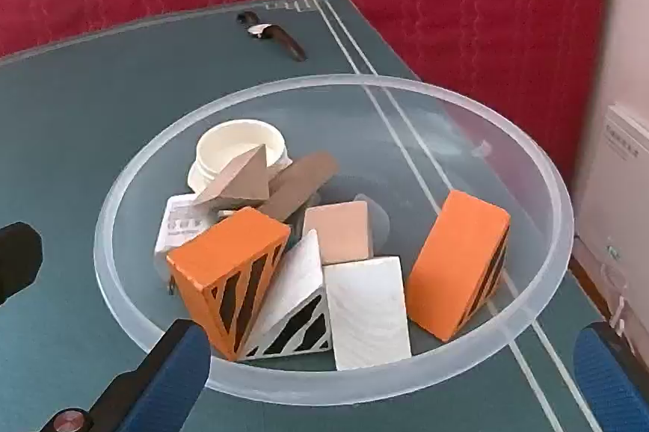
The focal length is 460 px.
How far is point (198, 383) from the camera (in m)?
0.097
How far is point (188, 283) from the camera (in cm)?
15.0
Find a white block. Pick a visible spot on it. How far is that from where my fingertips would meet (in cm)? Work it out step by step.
Where the fingertips would meet: pixel (391, 317), depth ≈ 12.9 cm
White block: pixel (365, 294), depth ≈ 17.2 cm
Ahead = object depth − fingertip depth = 17.2 − 12.9 = 4.3 cm
Right of the fingertips ≈ -0.9 cm
Down from the fingertips ≈ 0.3 cm
Straight-line distance = √(ahead² + right² + down²) = √(4.3² + (-0.9)² + 0.3²) = 4.4 cm
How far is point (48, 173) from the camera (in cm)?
27.6
